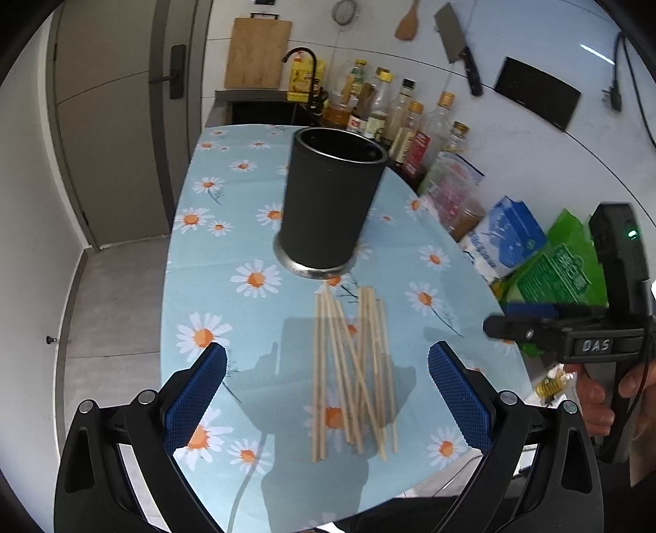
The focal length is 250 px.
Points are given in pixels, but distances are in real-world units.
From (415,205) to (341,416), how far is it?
16.07 inches

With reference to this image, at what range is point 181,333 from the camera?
235 mm

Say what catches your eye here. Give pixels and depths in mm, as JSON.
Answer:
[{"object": "chopsticks", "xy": [353, 369], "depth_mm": 256}, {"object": "black cylindrical utensil holder", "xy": [333, 204], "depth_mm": 249}]

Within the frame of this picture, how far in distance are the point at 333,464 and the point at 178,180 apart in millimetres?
1460

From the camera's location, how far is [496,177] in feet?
1.251

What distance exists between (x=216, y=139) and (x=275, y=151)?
17.8cm

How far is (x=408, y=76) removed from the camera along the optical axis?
515 mm

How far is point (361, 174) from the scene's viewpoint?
225 mm

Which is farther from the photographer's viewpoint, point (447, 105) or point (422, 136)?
point (422, 136)

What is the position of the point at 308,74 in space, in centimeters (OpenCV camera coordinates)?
(-9.2, -89.5, 87.0)

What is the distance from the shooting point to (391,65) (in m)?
0.563

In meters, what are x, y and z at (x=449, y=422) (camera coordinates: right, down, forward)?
(0.137, 0.168, 0.229)

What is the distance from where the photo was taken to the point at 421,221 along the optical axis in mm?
466

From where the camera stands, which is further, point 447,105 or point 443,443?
point 447,105

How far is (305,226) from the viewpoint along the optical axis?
27.8cm

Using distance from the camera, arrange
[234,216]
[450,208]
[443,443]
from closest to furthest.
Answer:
[443,443]
[234,216]
[450,208]

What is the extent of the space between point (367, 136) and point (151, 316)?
1277 mm

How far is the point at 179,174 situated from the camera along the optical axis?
3.710ft
